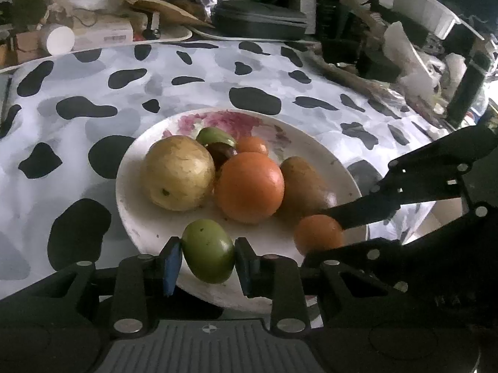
Compared to the yellow pear, does the brown kiwi-like fruit @ (306, 186) lie to the left or the right in this wrist-camera image?
right

Image-space vertical direction needed to move the white cup onto the small green fruit @ (214, 136): up or down?
down

Could you check if the yellow pear is to the left or right of the white flowered plate @ (304, 142) in this image?
left

Is the yellow pear less wide than 100 mm? (yes/no)
yes

Express, in the camera's frame, the shift needed to bring the white cup @ (57, 40) to the location of the small orange fruit @ (318, 233): left/right, up/down, forward/back. Use millimeters. A rough figure will do.
313 mm to the right / 262 mm down / 203 mm back

I need the small green fruit @ (214, 136) at the white cup. Do I move it left or right in the picture?
left

